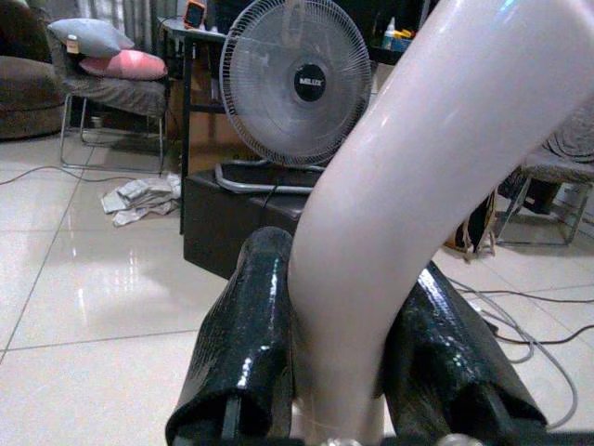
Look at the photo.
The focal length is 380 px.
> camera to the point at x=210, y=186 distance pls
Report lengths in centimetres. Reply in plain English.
Measured from the camera, the point at x=210, y=186 is 101.0 centimetres away.
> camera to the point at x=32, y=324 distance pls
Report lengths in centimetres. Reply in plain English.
Measured from the camera, the point at x=32, y=324 is 86.1 centimetres away.
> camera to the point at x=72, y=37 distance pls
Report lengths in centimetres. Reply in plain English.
Measured from the camera, the point at x=72, y=37 is 137.5 centimetres away.
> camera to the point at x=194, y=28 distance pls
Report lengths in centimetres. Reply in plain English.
Measured from the camera, the point at x=194, y=28 is 115.4 centimetres away.
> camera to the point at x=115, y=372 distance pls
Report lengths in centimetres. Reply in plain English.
Measured from the camera, the point at x=115, y=372 is 79.2 centimetres away.
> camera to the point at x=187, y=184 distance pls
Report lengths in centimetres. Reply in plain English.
Measured from the camera, the point at x=187, y=184 is 104.5 centimetres away.
